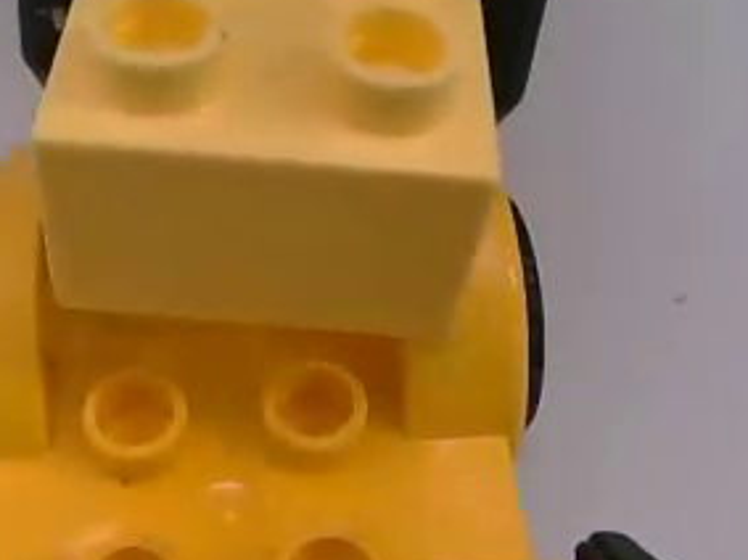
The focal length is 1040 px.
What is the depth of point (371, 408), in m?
0.097
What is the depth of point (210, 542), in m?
0.089
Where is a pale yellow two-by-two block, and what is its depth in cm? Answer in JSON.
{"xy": [268, 202], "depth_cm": 7.5}
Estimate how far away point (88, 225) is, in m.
0.077
